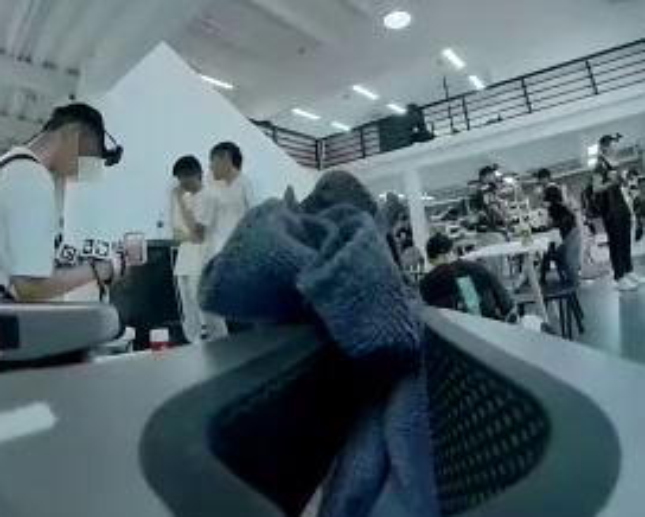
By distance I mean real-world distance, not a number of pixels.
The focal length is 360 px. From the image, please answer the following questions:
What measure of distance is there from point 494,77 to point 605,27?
2.43m

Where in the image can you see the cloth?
(363, 300)

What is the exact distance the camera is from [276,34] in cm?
772.2

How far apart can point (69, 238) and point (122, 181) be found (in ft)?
2.41

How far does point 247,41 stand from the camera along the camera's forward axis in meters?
7.97

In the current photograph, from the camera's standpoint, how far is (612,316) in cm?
259.1

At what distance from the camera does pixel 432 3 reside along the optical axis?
6.18 meters

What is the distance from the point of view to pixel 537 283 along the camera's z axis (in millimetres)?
2101

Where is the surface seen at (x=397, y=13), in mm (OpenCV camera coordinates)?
(1258, -4433, 5388)

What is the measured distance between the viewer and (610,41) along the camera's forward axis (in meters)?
4.27

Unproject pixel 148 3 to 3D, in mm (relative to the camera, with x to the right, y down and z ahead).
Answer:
(-1221, -1528, 1871)

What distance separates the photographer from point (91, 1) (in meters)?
1.94

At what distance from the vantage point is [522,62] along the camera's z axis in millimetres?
5442

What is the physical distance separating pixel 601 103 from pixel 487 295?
5295 millimetres
